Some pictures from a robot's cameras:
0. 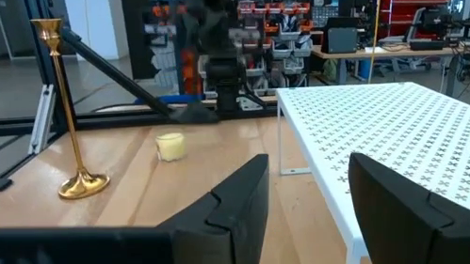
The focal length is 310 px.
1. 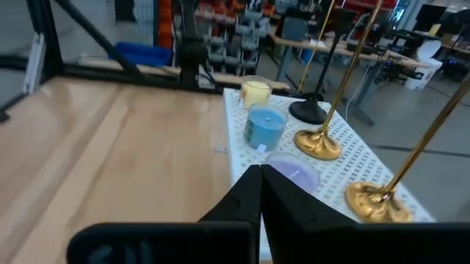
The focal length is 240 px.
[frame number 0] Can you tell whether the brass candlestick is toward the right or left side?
left
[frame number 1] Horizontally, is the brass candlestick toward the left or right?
right
